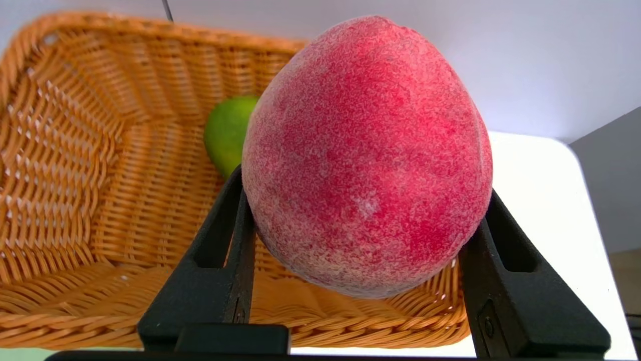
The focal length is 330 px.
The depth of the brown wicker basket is 25 centimeters.
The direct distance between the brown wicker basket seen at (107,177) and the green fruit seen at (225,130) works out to 11 centimeters.
